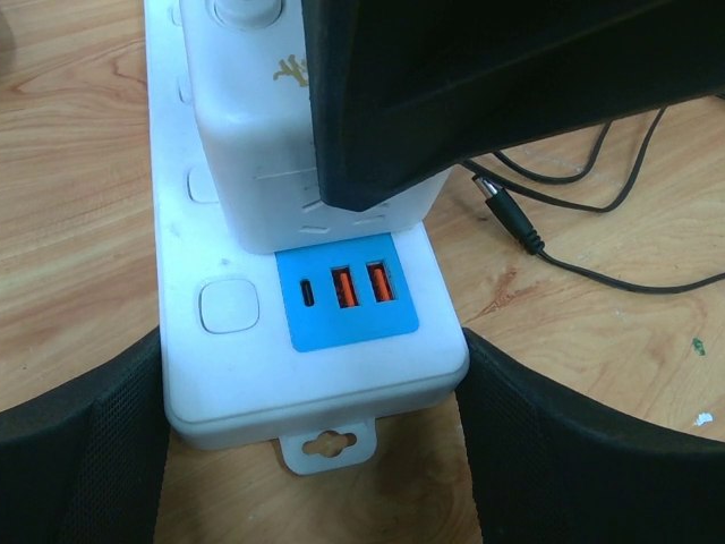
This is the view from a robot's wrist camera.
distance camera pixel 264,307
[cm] That's 12.6 cm.
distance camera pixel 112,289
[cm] That's 15.5 cm.
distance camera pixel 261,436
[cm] That's 12.2 cm.
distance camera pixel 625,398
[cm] That's 15.9 cm.
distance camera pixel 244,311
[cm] That's 12.5 cm.
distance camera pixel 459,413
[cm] That's 15.2 cm.
